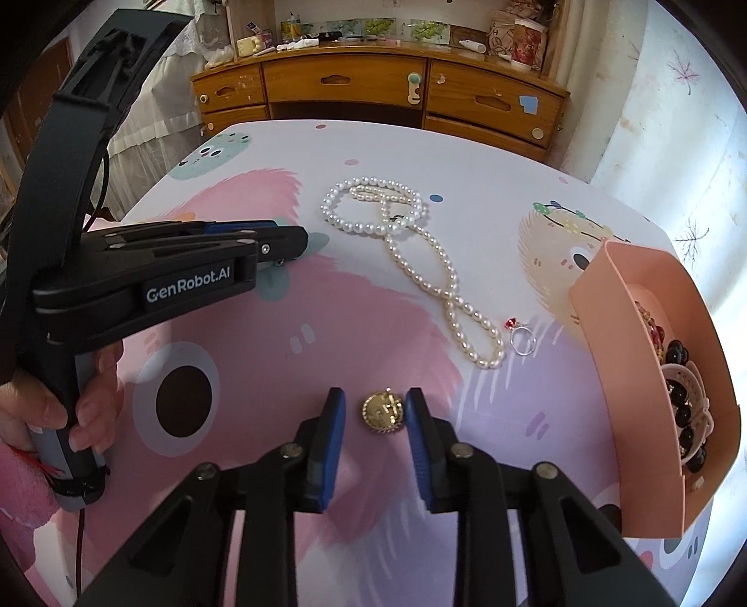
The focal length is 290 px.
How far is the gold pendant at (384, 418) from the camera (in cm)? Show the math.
Physical span ≈ 2.0 cm
Endpoints: (376, 392), (390, 433)
Span in the image = √((390 − 376)² + (433 − 392)²) = 43 px
Depth = focal length × physical span ÷ span in the image = 290 × 2.0 ÷ 43 = 13.5 cm
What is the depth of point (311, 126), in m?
0.29
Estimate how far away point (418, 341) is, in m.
0.15
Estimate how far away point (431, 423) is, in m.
0.09
